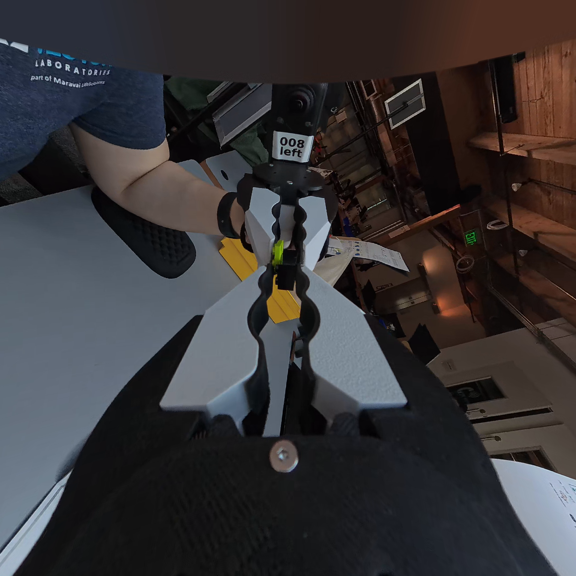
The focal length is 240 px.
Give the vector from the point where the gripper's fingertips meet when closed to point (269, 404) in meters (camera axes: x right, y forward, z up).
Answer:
(-0.040, 0.394, -0.278)

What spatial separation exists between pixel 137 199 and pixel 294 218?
0.906 ft

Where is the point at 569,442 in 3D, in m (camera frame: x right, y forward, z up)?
(3.647, 3.134, -2.005)

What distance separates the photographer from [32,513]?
20.7 centimetres

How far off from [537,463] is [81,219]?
511.9 cm

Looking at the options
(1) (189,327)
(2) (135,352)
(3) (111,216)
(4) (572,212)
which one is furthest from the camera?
(4) (572,212)

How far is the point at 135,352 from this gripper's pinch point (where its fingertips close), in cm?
29.5

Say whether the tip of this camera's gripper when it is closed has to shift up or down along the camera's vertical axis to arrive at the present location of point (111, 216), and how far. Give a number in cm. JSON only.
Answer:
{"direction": "up", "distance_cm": 9.6}

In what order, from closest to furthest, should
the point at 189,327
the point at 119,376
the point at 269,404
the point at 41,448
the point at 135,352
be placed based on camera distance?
1. the point at 189,327
2. the point at 41,448
3. the point at 119,376
4. the point at 135,352
5. the point at 269,404

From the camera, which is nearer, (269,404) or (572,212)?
(269,404)

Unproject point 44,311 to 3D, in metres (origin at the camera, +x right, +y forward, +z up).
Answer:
(-0.269, 0.268, -0.026)

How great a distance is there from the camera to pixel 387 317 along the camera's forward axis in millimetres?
3553

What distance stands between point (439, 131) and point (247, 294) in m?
5.650

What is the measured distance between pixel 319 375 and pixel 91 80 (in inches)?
12.91

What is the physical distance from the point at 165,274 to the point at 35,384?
22.3 cm

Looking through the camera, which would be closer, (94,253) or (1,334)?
(1,334)

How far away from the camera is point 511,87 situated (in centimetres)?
277.5

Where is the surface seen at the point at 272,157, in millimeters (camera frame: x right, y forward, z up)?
(-16, 253, 136)

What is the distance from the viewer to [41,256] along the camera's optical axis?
285 mm

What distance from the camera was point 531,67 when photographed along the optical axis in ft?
9.330

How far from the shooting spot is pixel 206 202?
34.1 cm

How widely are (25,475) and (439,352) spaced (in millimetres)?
2129

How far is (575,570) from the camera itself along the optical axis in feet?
0.993

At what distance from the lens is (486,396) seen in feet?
13.057

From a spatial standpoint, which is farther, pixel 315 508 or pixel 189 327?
pixel 189 327

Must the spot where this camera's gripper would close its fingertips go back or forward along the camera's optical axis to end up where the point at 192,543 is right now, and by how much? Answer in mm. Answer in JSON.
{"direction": "back", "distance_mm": 114}

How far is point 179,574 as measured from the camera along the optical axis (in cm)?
3.7
